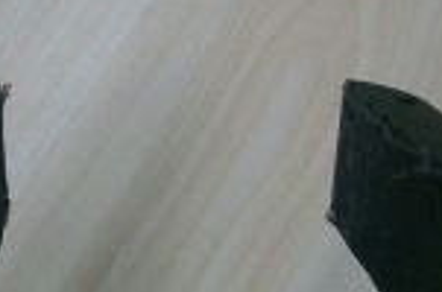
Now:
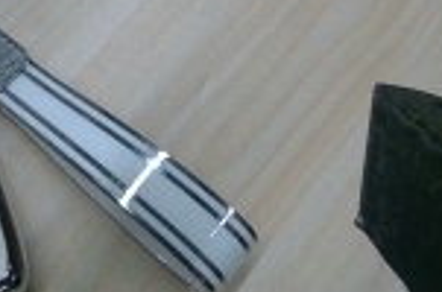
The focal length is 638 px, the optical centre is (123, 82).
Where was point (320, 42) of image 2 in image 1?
[236, 191]
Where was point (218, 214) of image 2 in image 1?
out of view
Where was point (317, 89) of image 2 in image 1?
[237, 248]
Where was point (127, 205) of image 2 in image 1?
out of view
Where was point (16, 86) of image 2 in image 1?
out of view
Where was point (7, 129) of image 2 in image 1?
out of view
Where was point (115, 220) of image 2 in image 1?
out of view
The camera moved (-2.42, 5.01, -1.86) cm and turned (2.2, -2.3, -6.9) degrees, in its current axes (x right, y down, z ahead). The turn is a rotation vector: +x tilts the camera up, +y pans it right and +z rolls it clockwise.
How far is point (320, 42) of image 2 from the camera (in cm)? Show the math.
In image 1: (236, 191)
Lens distortion: small
Corrected for the turn = (236, 191) rotated by (-2.2, 2.3, 6.9) degrees = (248, 232)
Parallax in y = 232 - 42 = 190 px
Pixels from centre = 232 - 82 = 150 px
Depth = (focal length * move down - pixels from centre * move ahead) / parallax = (638 * 5.01 - 150 * (-1.86)) / 190 = (3196.38 - (-279)) / 190 = 3475.38 / 190 = 18.3 cm
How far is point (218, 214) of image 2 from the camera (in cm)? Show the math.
In image 1: out of view, so can't triangulate
Depth ≈ 14.4 cm
